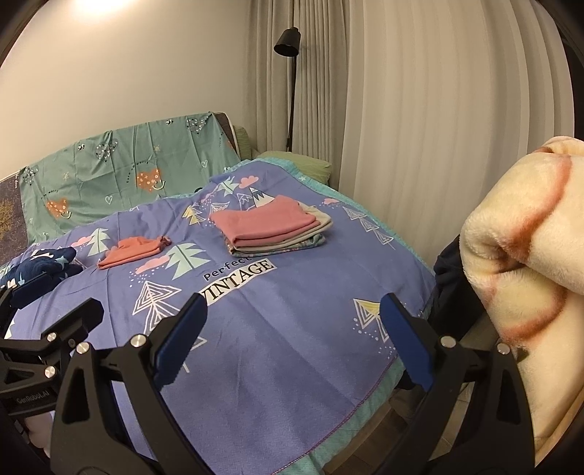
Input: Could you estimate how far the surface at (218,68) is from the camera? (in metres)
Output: 1.257 metres
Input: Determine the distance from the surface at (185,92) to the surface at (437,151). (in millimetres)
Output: 1519 millimetres
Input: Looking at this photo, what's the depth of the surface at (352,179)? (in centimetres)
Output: 108.5 centimetres
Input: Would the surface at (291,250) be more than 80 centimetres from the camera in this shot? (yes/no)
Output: no
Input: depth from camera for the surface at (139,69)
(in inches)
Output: 35.0 inches
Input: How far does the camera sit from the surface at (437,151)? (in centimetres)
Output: 72.1 centimetres
